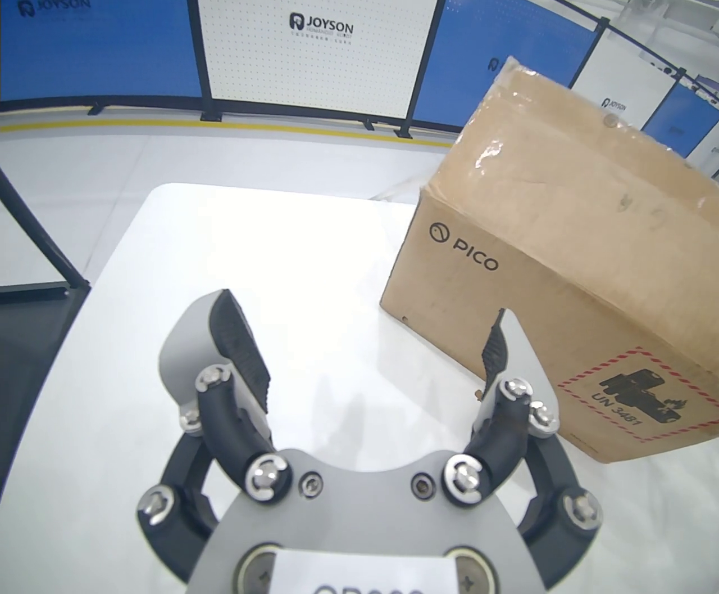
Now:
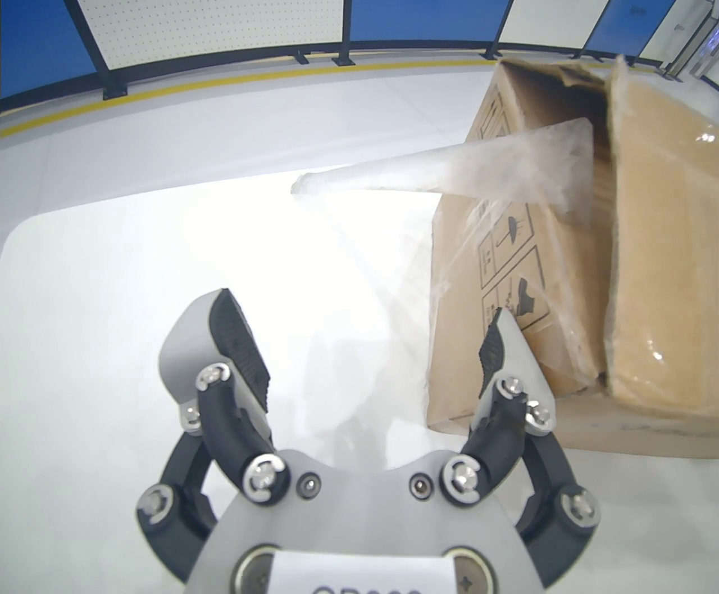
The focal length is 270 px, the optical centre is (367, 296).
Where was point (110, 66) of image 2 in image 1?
[213, 95]
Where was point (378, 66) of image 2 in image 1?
[431, 143]
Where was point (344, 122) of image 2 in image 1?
[392, 181]
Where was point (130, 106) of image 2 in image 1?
[220, 131]
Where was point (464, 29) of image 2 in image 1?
hidden
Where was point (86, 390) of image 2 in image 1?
[193, 295]
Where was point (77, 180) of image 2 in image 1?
[163, 176]
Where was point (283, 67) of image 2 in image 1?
[353, 129]
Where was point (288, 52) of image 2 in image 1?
[359, 118]
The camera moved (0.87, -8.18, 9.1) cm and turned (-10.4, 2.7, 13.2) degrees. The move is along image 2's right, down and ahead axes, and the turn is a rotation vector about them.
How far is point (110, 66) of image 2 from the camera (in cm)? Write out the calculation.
Same point in image 1: (213, 95)
Lens distortion: too large to triangulate
Depth by eye ~ 134.8 cm
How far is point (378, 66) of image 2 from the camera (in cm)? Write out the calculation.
Same point in image 1: (431, 143)
Lens distortion: too large to triangulate
Depth by eye ~ 192.5 cm
